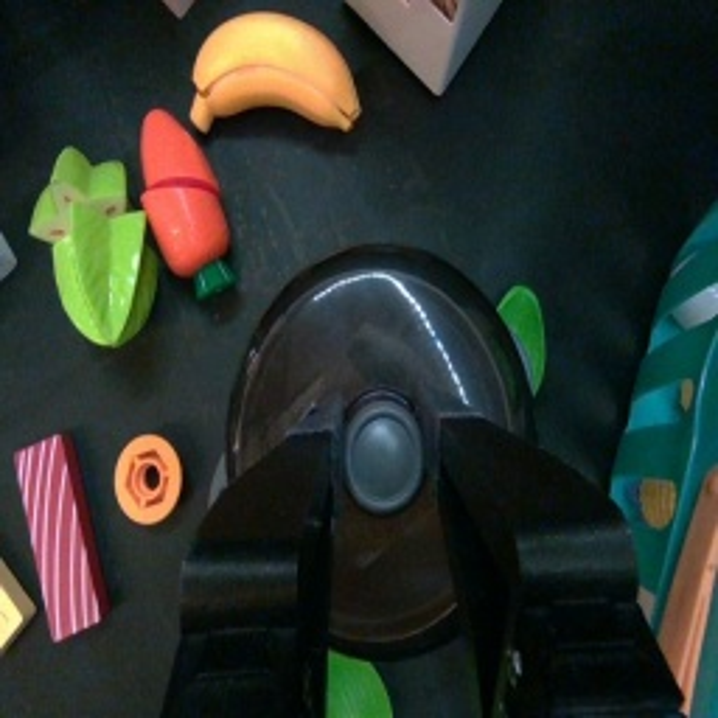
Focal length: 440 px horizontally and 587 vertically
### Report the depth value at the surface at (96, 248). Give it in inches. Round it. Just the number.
9

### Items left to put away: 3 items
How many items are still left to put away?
3 items

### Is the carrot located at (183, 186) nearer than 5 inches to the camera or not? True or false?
False

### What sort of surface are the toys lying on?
A dark, nearly black flat surface.

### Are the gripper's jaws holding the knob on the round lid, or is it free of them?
The knob is between the gripper's two jaws, which look to be around it.

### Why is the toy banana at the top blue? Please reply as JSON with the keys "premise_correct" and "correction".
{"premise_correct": false, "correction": "The toy banana is yellow, not blue."}

